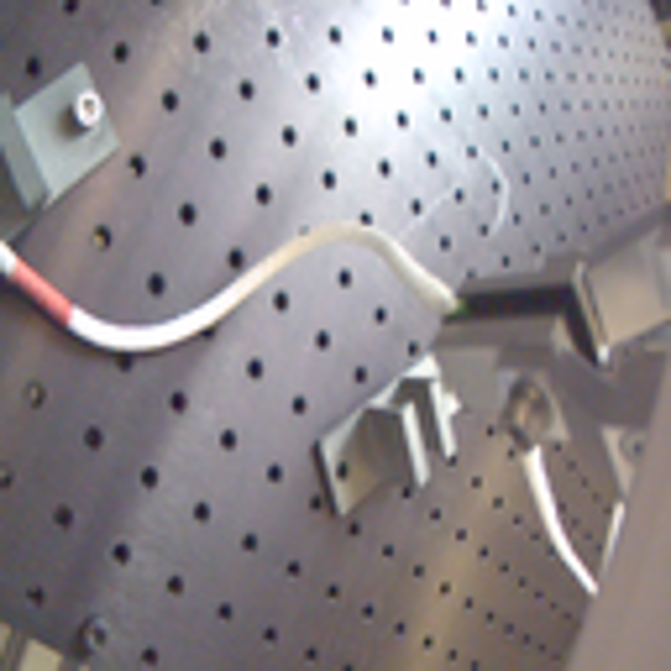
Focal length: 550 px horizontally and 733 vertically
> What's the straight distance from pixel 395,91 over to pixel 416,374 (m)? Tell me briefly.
That's roughly 0.109 metres.
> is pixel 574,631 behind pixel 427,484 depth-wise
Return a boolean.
true
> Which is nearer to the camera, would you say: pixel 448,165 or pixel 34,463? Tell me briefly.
Pixel 34,463 is in front.
